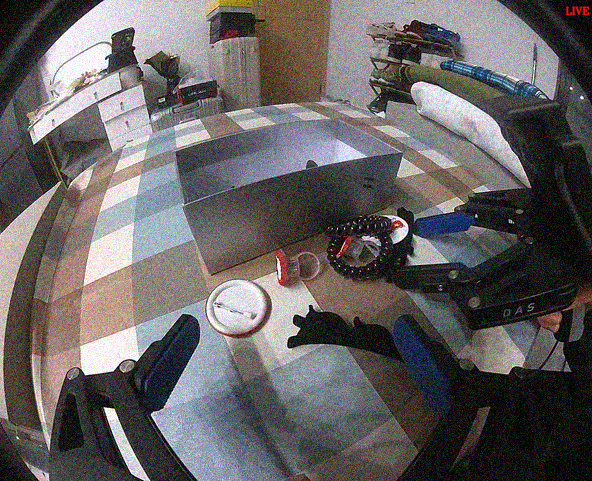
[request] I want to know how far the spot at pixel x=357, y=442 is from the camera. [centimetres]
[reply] 8.9
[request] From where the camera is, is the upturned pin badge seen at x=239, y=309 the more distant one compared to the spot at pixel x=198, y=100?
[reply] No.
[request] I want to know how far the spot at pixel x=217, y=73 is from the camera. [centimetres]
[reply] 118.8
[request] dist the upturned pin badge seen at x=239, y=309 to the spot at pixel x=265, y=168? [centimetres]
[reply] 15.0
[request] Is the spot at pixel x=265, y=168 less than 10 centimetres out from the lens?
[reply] No.
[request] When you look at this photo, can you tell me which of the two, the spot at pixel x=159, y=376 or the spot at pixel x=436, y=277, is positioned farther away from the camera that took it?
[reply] spot at pixel x=436, y=277
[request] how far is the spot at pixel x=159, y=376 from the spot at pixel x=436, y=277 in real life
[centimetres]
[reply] 15.4
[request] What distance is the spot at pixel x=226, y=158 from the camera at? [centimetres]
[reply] 19.8
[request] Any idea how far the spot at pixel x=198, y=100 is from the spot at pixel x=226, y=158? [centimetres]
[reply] 129.7
